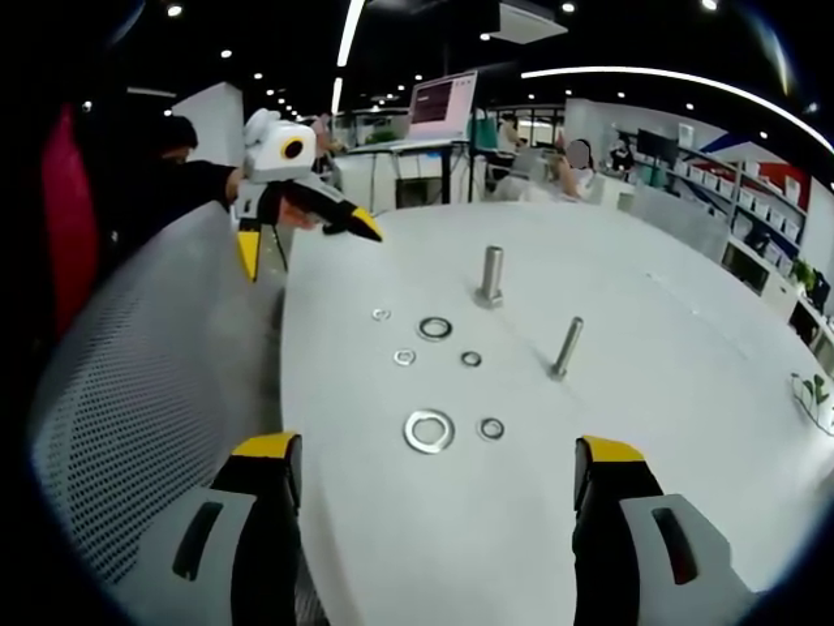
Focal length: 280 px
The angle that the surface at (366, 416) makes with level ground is 0 degrees.
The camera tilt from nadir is 54 degrees.
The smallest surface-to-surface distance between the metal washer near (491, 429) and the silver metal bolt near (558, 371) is 69 mm.
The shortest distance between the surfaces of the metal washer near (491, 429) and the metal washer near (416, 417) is 17 mm.
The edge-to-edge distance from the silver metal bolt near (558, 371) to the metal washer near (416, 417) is 97 mm.
